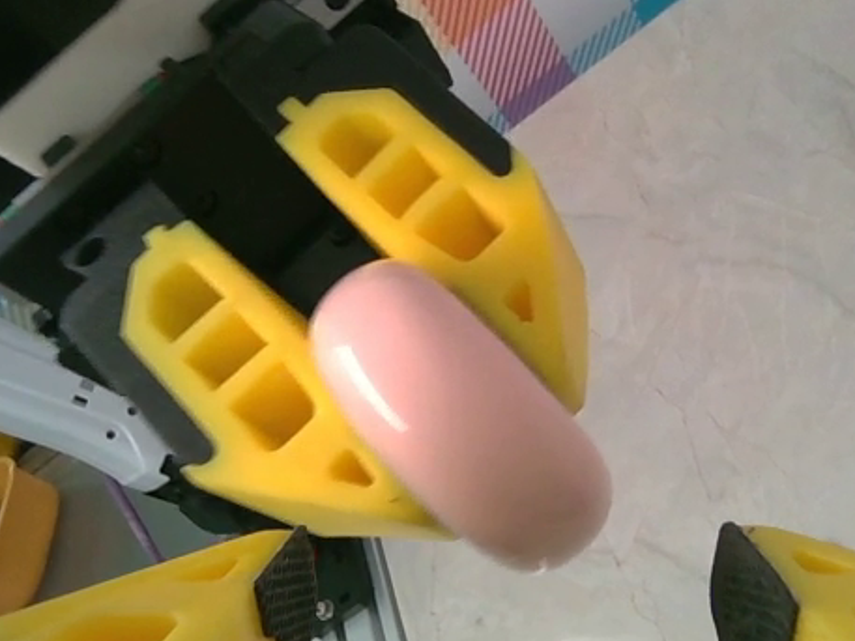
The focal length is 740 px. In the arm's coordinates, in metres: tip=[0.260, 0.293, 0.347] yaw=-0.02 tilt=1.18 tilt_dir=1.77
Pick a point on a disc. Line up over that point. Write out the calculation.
Disc: pixel (453, 410)
Spot straight below the gripper: (511, 567)
Error right in the image ≈ 0.002 m
Error up in the image ≈ 0.012 m
Image right, in the arm's axes = (cos(yaw), sin(yaw)) = (cos(-0.02), sin(-0.02)) = (1.000, -0.020)
Image up, in the arm's axes = (-sin(yaw), cos(yaw)) = (0.020, 1.000)
Move = error right × image right + error up × image up = 0.002 × (1.000, -0.020) + 0.012 × (0.020, 1.000) = (0.002, 0.012) m
New position = tip + move = (0.260, 0.293) + (0.002, 0.012) = (0.262, 0.305) m
Distance to move = √(0.002² + 0.012²) = 0.012 m
Lined up to begin with (within 0.02 m)? 0.012 < 0.02, so yes
